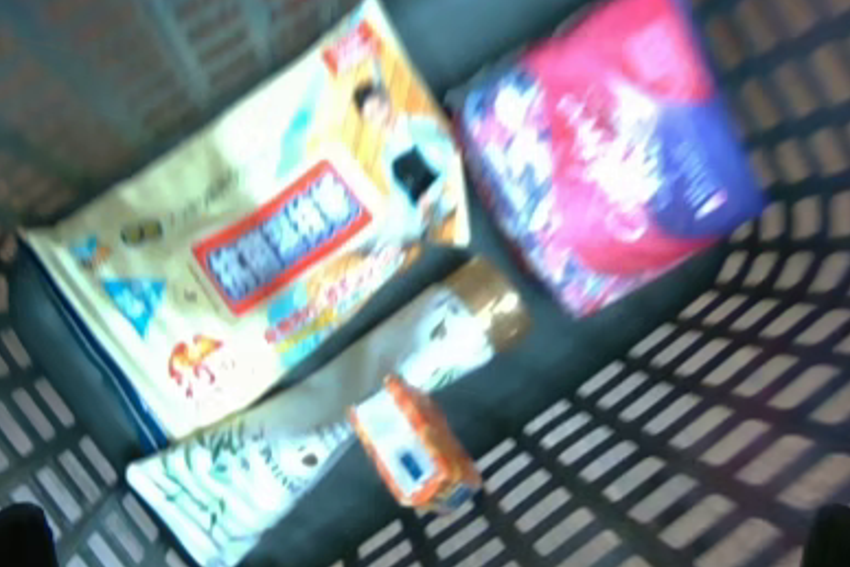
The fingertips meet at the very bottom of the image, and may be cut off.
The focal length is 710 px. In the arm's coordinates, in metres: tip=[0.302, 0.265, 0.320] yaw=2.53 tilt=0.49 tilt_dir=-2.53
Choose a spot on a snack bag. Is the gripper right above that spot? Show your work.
Snack bag: at (215, 265)
Going straight down, the gripper lands at: (314, 356)
Error right in the image ≈ -0.049 m
Error up in the image ≈ 0.047 m
Image right, in the arm's axes = (cos(yaw), sin(yaw)) = (cos(2.53), sin(2.53)) = (-0.819, 0.574)
Image up, in the arm's axes = (-sin(yaw), cos(yaw)) = (-0.574, -0.819)
Move = error right × image right + error up × image up = -0.049 × (-0.819, 0.574) + 0.047 × (-0.574, -0.819) = (0.013, -0.067) m
New position = tip + move = (0.302, 0.265) + (0.013, -0.067) = (0.315, 0.198) m
Length of the move = √(0.013² + (-0.067)²) = 0.068 m
Lined up (within 0.02 m)? 0.068 ≥ 0.02, so no
